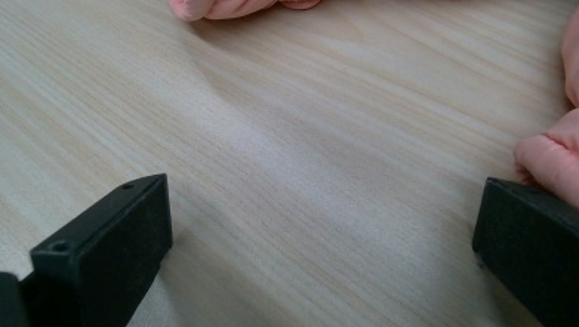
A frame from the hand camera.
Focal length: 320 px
the pink glove at <567, 159> range from camera	7 centimetres
the surface at <545, 311> camera distance	6 centimetres
viewer distance to the surface at <542, 21>	14 centimetres
estimated depth of the surface at <387, 0>	15 centimetres
